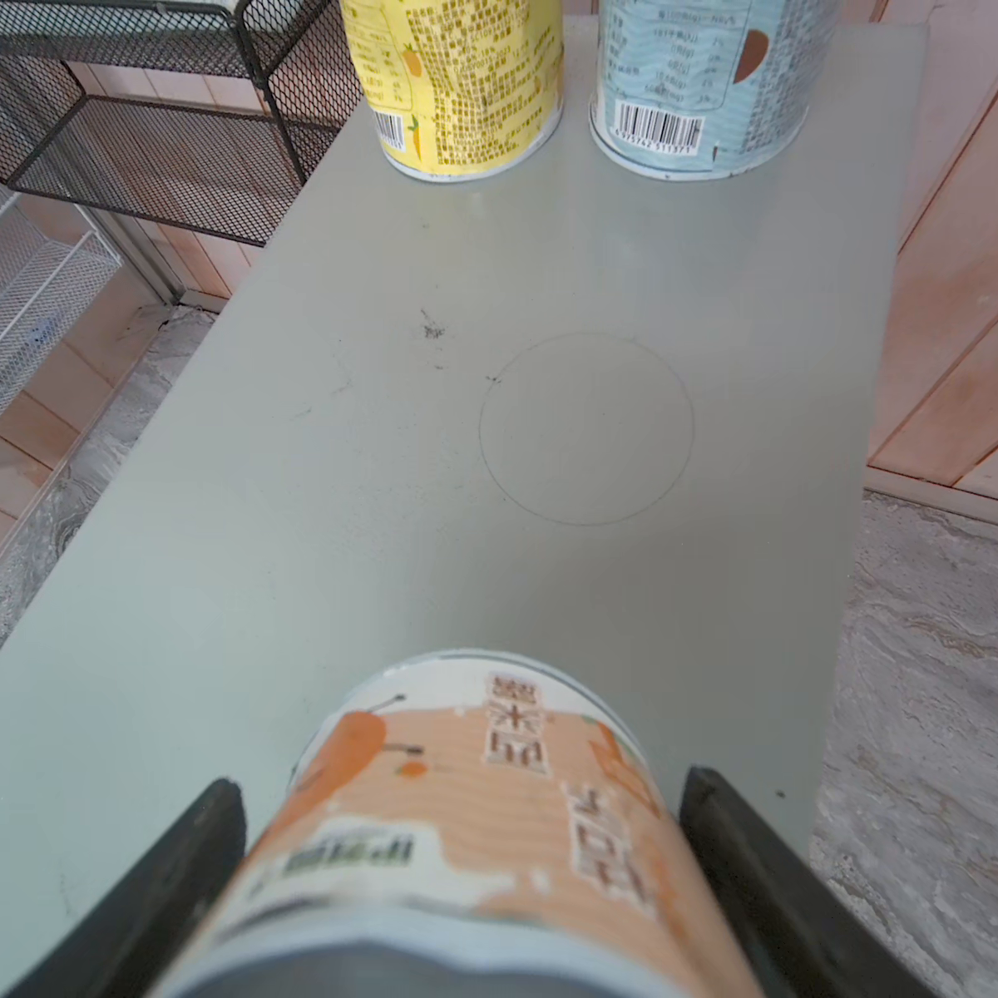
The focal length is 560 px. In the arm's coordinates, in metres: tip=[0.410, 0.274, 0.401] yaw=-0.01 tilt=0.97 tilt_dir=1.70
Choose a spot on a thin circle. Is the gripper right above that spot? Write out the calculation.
Thin circle: pixel (585, 427)
Going straight down, the gripper lands at: (474, 808)
Error right in the picture ~ 0.035 m
Error up in the picture ~ 0.090 m
Picture right, in the arm's axes = (cos(yaw), sin(yaw)) = (cos(-0.01), sin(-0.01)) = (1.000, -0.010)
Picture up, in the arm's axes = (-sin(yaw), cos(yaw)) = (0.010, 1.000)
Move = error right * picture right + error up * picture up = 0.035 * (1.000, -0.010) + 0.090 * (0.010, 1.000) = (0.036, 0.090) m
New position = tip + move = (0.410, 0.274) + (0.036, 0.090) = (0.446, 0.364) m
Length of the move = sqrt(0.036**2 + 0.090**2) = 0.097 m
Lined up (within 0.02 m)? 0.097 >= 0.02, so no
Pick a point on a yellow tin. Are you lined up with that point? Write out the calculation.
Yellow tin: pixel (461, 77)
Going straight down, the gripper lands at: (474, 808)
Error right in the picture ~ 0.007 m, after correcting for the viewing angle (in raw pixels, the point is left of the landing spot)
Error up in the picture ~ 0.194 m
Picture right, in the arm's axes = (cos(yaw), sin(yaw)) = (cos(-0.01), sin(-0.01)) = (1.000, -0.010)
Picture up, in the arm's axes = (-sin(yaw), cos(yaw)) = (0.010, 1.000)
Move = error right * picture right + error up * picture up = 0.007 * (1.000, -0.010) + 0.194 * (0.010, 1.000) = (0.009, 0.194) m
New position = tip + move = (0.410, 0.274) + (0.009, 0.194) = (0.419, 0.468) m
Length of the move = sqrt(0.009**2 + 0.194**2) = 0.194 m
Lined up (within 0.02 m)? 0.194 >= 0.02, so no
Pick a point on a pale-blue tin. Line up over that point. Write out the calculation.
Pale-blue tin: pixel (710, 77)
Going straight down, the gripper lands at: (474, 808)
Error right in the picture ~ 0.080 m
Error up in the picture ~ 0.177 m
Picture right, in the arm's axes = (cos(yaw), sin(yaw)) = (cos(-0.01), sin(-0.01)) = (1.000, -0.010)
Picture up, in the arm's axes = (-sin(yaw), cos(yaw)) = (0.010, 1.000)
Move = error right * picture right + error up * picture up = 0.080 * (1.000, -0.010) + 0.177 * (0.010, 1.000) = (0.082, 0.176) m
New position = tip + move = (0.410, 0.274) + (0.082, 0.176) = (0.492, 0.450) m
Length of the move = sqrt(0.082**2 + 0.176**2) = 0.194 m
Already lined up (within 0.02 m)? 0.194 >= 0.02, so no
